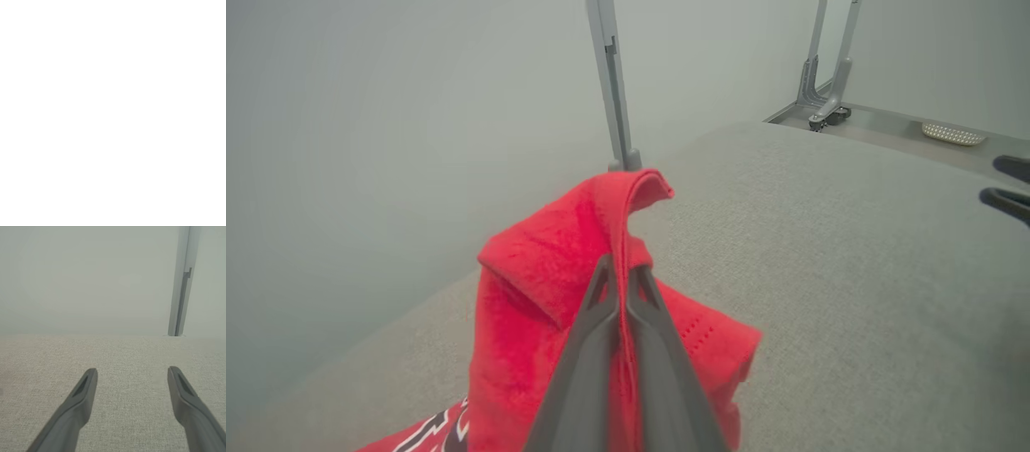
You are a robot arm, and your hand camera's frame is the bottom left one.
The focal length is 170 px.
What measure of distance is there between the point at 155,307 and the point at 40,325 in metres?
0.512

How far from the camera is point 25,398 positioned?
0.796 feet

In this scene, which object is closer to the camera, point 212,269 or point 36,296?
point 212,269

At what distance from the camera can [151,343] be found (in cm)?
39.6

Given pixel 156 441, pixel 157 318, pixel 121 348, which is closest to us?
pixel 156 441

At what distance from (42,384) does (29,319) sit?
24.40 inches

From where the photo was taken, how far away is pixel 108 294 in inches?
28.34

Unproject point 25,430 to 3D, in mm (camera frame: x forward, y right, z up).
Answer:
(197, -99, -104)

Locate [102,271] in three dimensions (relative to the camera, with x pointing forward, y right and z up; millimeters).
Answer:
(688, -39, 251)

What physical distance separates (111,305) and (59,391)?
21.05 inches

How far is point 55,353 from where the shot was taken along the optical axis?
1.161 feet

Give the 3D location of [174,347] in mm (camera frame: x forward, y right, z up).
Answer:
(380, 137, -18)

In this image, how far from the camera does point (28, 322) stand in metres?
0.816

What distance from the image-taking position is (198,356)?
1.111ft

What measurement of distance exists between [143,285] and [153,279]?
4.2 cm

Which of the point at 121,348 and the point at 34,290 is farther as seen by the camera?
the point at 34,290

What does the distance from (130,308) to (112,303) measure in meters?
0.078

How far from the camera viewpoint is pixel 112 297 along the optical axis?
0.722 m

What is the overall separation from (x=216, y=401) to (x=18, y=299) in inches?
31.75

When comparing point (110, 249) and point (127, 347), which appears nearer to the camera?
point (127, 347)

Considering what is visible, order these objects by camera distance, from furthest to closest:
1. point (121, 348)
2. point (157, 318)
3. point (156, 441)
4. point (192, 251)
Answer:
1. point (157, 318)
2. point (192, 251)
3. point (121, 348)
4. point (156, 441)

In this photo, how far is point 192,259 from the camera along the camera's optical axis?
2.070 feet

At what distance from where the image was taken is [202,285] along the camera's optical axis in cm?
66.1
